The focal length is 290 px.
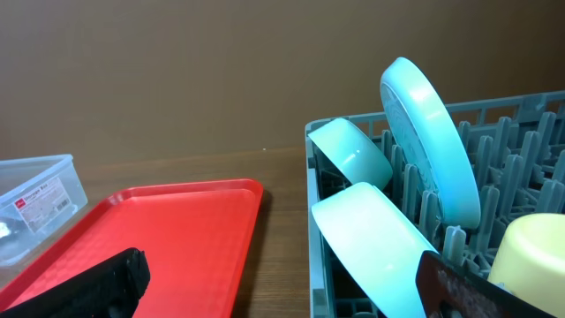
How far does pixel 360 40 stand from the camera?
0.53 m

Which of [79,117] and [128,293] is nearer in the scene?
[128,293]

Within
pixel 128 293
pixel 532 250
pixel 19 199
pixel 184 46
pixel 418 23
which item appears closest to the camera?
pixel 128 293

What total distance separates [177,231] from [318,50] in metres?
0.41

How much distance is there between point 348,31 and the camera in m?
0.53

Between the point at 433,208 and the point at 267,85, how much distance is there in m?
0.42

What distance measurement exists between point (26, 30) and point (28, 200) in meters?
0.39

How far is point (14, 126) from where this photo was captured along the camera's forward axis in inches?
27.07

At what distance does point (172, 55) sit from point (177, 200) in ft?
0.96

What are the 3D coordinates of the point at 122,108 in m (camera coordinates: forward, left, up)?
(0.639, 0.354, 0.112)

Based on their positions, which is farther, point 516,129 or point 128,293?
point 516,129

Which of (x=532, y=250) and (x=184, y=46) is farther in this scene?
(x=184, y=46)

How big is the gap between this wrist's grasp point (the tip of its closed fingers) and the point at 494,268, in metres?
0.18

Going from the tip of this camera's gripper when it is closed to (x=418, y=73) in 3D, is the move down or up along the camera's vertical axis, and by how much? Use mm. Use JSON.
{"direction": "up", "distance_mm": 105}

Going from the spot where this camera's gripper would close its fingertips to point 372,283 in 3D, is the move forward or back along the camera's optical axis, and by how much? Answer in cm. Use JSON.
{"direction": "forward", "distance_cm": 7.4}

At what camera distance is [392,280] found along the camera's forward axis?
16.8 cm

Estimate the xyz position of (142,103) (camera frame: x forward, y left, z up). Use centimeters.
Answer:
(63.0, 30.3, 12.0)

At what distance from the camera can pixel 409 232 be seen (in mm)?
177

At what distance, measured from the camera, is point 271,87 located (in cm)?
58.8

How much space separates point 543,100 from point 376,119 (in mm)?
240

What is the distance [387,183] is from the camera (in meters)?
0.34

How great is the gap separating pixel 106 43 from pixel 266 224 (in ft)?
1.64

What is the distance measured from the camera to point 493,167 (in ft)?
1.35

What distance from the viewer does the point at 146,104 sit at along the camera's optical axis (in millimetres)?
630

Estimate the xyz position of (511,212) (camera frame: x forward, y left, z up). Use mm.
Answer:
(333, -272, -64)

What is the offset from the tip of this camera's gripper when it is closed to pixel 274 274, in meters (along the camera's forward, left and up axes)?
(0.231, 0.006, -0.097)

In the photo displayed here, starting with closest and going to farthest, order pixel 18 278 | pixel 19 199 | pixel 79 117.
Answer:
pixel 18 278 → pixel 19 199 → pixel 79 117
